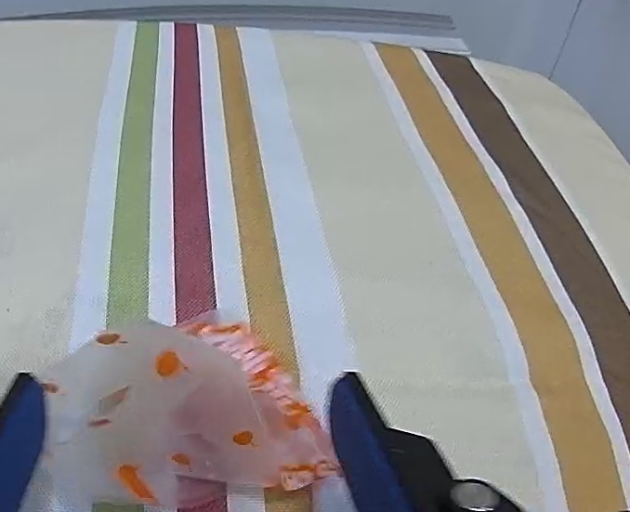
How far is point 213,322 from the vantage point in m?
0.161

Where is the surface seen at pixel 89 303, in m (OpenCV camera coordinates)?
(-0.065, 0.014, 0.156)

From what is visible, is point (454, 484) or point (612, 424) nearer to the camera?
point (454, 484)

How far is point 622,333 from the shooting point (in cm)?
19.5

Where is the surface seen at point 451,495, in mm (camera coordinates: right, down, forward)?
(23, 37, 82)

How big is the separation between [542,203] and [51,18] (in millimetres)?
455

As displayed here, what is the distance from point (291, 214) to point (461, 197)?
7.4 cm

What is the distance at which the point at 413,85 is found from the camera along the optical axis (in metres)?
0.283

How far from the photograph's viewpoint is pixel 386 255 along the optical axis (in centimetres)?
19.5

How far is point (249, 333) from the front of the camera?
161 millimetres

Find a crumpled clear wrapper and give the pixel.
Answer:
(179, 424)

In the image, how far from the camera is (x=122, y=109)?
0.725ft

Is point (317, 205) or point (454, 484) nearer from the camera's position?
point (454, 484)

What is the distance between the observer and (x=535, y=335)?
18.5 cm

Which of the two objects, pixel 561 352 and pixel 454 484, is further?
pixel 561 352

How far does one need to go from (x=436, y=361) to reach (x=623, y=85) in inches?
21.41

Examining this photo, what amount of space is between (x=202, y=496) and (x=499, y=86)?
0.881 feet

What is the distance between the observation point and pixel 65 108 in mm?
216
